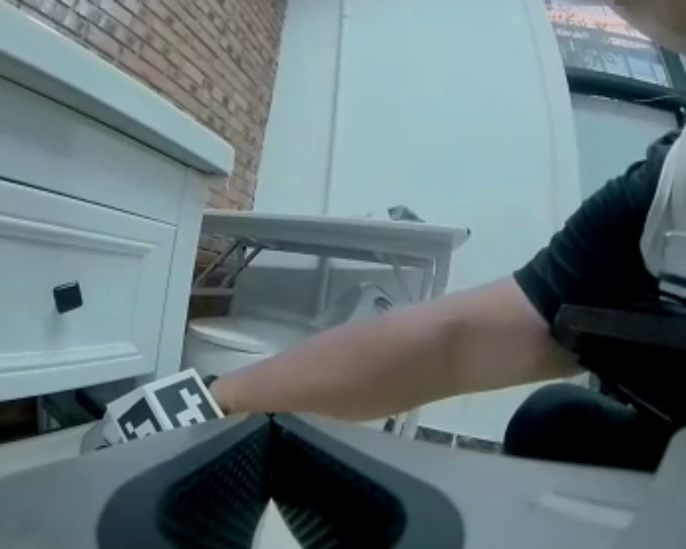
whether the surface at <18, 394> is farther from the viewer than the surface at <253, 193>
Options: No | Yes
No

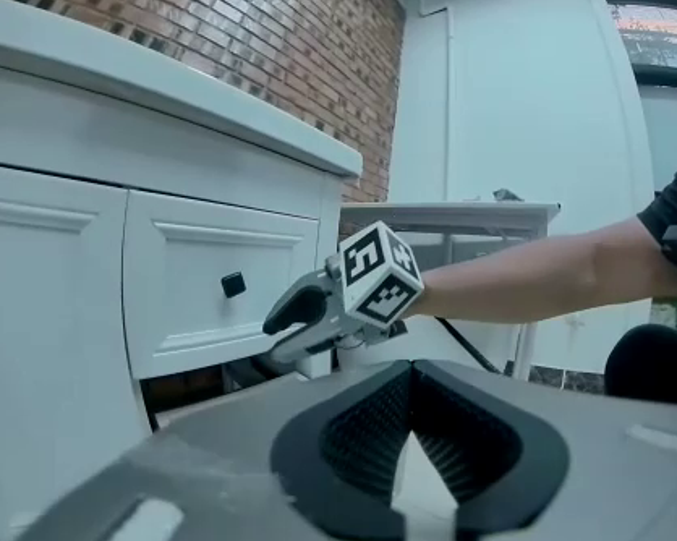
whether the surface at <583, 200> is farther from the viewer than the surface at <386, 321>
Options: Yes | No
Yes

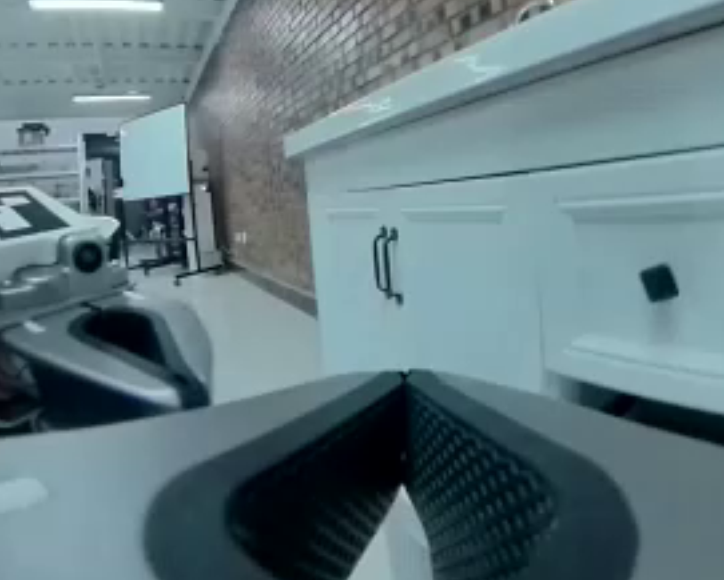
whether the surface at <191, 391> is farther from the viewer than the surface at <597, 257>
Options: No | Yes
No

